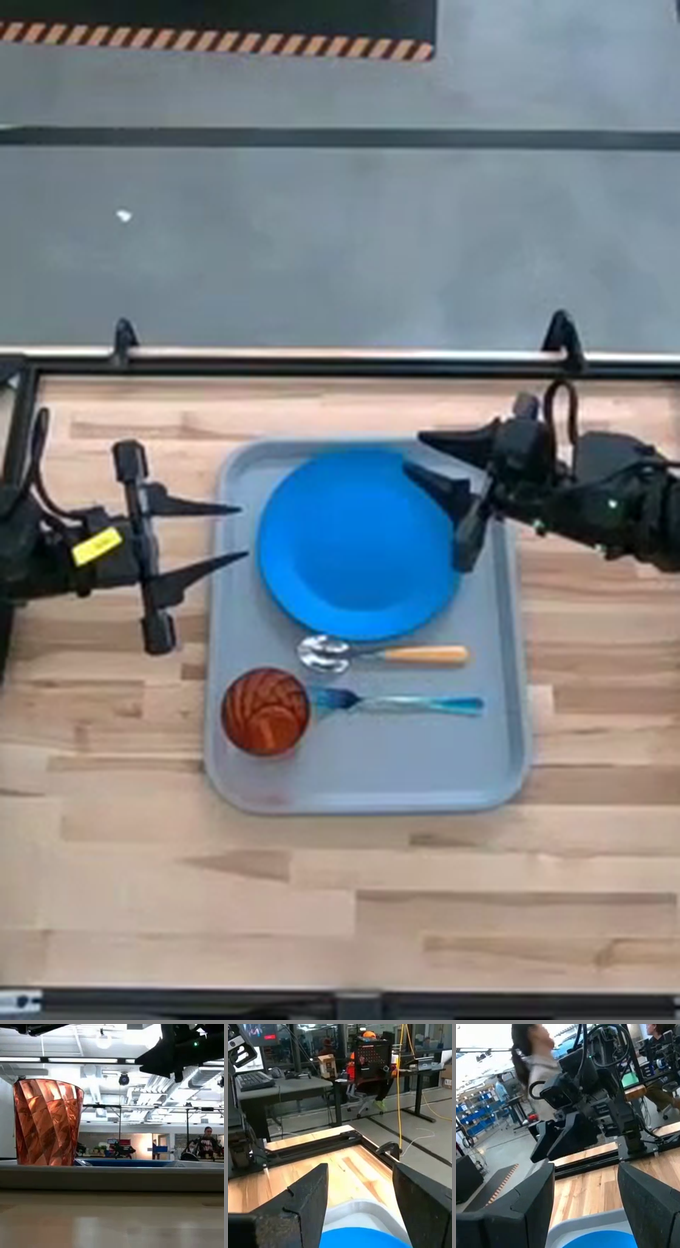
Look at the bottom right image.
Distance the end effector must still advance to draw level with the plate located at column 588, row 1238? A rough figure will do. The forward distance from the fingertips along the tool axis to the plate located at column 588, row 1238 is 0.24 metres.
In the eye-in-hand camera, how far vertically is the plate located at column 588, row 1238 from the gripper's approach line? A rough figure will do. The gripper's vertical error to the plate located at column 588, row 1238, expressed in its own frame, is 0.30 metres down.
